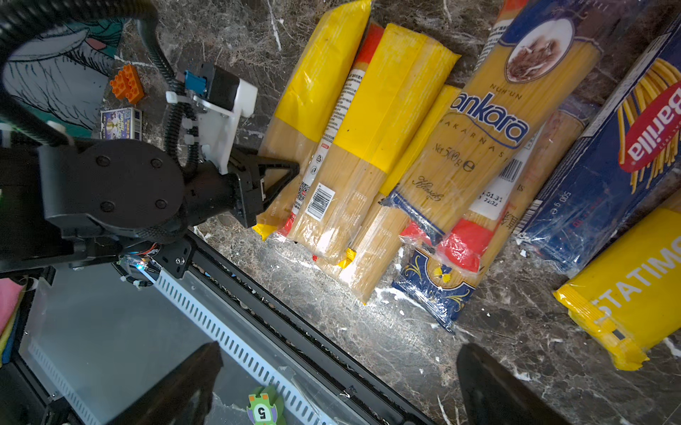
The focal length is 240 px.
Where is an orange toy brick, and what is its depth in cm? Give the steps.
Pixel: (126, 84)
Edge pixels: (120, 70), (133, 104)
Span in pixels = sqrt((133 - 120)^2 + (104 - 70)^2) = 36 px
Physical span ≈ 6.6 cm
Distance from the camera = focal length * physical span / span in pixels = 240 * 6.6 / 36 = 44.0 cm
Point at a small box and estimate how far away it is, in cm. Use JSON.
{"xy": [121, 123], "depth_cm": 45.6}
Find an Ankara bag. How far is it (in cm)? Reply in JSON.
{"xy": [490, 147], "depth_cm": 21.4}
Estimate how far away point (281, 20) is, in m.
0.369
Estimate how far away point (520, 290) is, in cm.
27.8
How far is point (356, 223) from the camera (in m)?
0.278
